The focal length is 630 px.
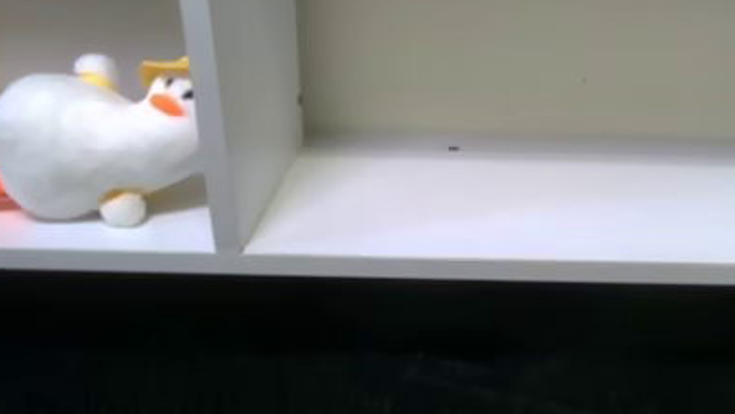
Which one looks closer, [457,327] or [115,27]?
[457,327]

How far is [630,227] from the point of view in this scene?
12.95 inches

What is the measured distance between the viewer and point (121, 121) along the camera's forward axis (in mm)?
337

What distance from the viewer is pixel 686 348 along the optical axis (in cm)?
37.2

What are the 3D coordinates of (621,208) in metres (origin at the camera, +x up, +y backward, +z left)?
(-0.001, -0.348, -0.147)

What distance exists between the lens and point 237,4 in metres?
0.32

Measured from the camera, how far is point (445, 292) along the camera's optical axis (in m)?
0.44

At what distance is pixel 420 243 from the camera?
320 millimetres

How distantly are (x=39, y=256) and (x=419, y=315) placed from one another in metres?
0.22

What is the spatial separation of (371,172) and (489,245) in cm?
11.6

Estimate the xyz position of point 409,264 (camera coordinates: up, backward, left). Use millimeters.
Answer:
(-29, -309, -22)

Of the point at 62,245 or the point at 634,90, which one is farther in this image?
the point at 634,90

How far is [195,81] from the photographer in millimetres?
290

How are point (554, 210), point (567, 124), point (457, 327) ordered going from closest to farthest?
1. point (554, 210)
2. point (457, 327)
3. point (567, 124)

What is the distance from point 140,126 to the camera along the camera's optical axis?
33.8 centimetres

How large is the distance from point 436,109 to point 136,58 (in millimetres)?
215

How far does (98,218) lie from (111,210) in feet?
0.06

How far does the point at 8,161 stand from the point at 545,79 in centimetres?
33.3

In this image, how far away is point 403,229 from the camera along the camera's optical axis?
33.4 cm

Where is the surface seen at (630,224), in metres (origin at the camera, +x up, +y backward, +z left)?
(-0.009, -0.331, -0.145)

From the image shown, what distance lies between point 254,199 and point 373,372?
12.3 centimetres

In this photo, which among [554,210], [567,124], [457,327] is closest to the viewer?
[554,210]

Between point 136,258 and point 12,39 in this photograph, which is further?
point 12,39
